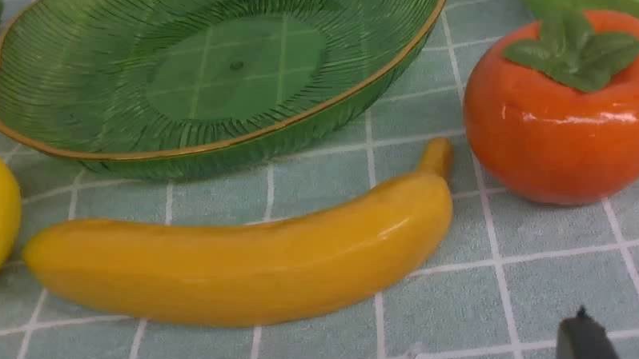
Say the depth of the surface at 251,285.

About 26.3 centimeters

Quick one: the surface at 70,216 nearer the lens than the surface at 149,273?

No

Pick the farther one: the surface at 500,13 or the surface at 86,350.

The surface at 500,13

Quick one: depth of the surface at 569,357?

About 9.6 centimeters

